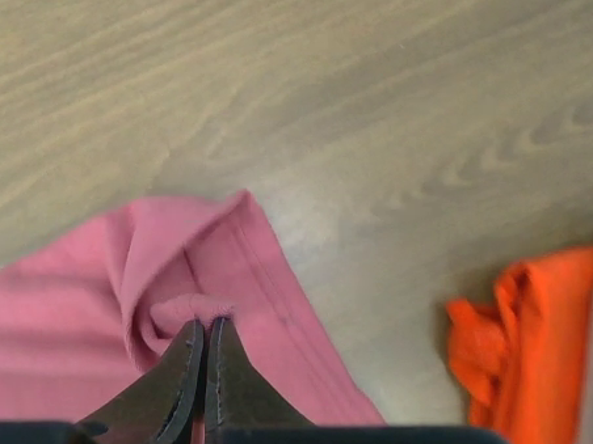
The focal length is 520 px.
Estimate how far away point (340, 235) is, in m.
0.27
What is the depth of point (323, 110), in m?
0.27
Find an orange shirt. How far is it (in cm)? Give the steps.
Pixel: (516, 350)
Edge pixels: (459, 380), (581, 400)
Span in the image = √((581 - 459)² + (400 - 380)²) = 124 px
Actual span ≈ 5.7 cm
Distance = focal length × actual span / span in the image = 520 × 5.7 / 124 = 23.9 cm
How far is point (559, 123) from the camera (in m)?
0.28
